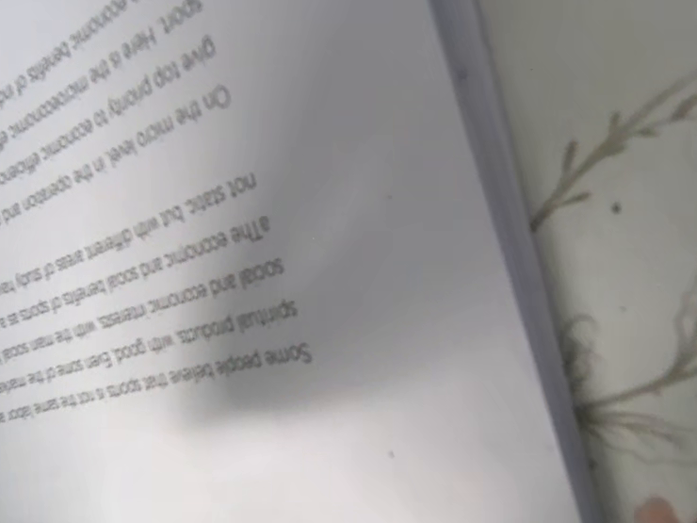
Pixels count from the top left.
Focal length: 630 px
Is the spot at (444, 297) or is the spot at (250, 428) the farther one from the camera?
The spot at (250, 428)
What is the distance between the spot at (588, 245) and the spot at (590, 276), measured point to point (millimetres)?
4 mm
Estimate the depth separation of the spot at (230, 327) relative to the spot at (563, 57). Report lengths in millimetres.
29 mm
